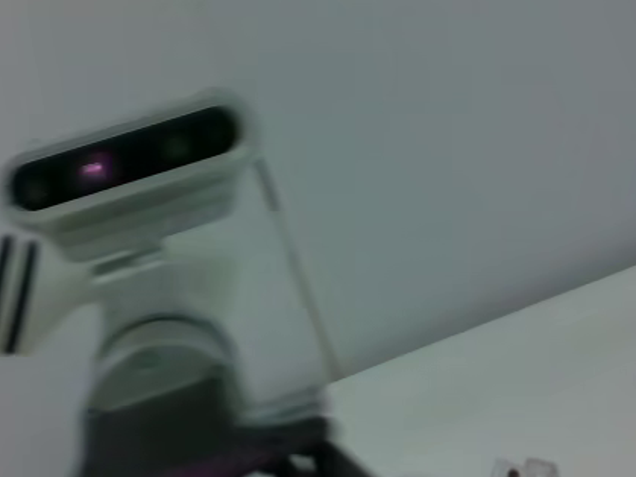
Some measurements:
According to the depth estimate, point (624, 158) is 771 mm from the camera.
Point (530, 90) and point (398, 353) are 241 mm apart.
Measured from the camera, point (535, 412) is 640 mm away.
